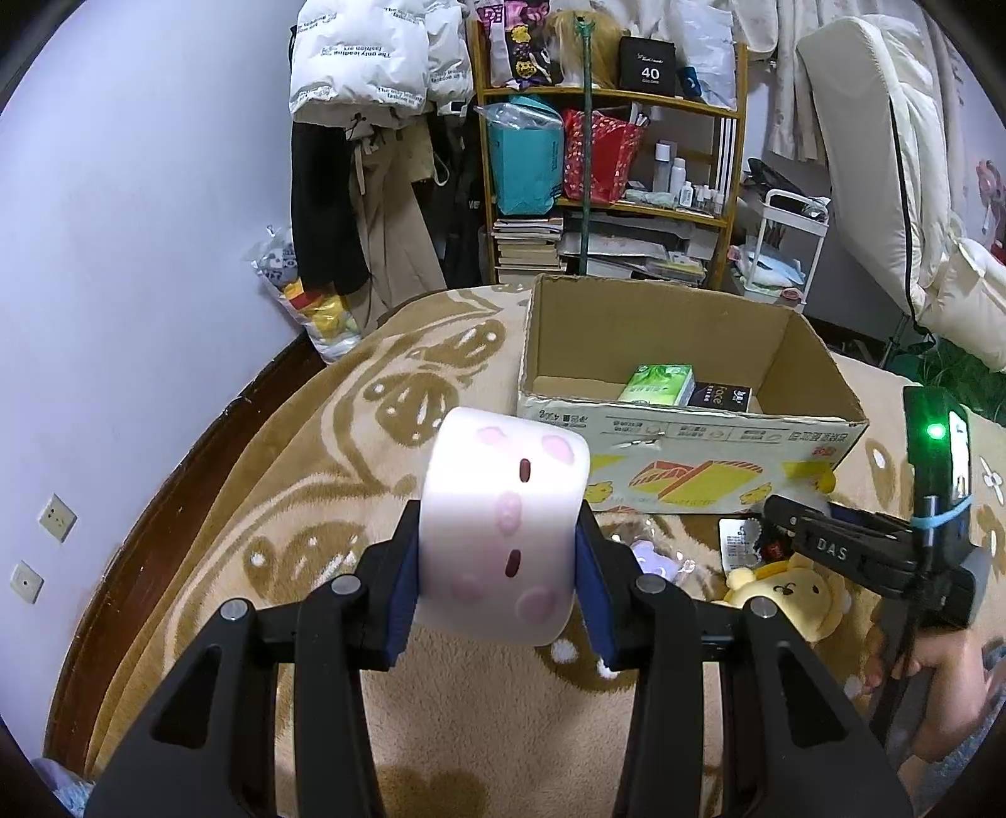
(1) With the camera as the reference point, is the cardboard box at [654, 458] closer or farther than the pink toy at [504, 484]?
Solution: Farther
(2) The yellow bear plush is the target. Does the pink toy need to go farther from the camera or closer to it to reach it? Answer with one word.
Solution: Farther
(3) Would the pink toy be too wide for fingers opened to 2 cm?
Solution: Yes
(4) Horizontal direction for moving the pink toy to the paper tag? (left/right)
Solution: Right
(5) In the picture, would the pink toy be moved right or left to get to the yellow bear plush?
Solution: Right
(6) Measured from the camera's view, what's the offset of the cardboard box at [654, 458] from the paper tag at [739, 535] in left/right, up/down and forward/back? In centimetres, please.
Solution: Left 9.3 cm / up 6.8 cm / back 3.0 cm
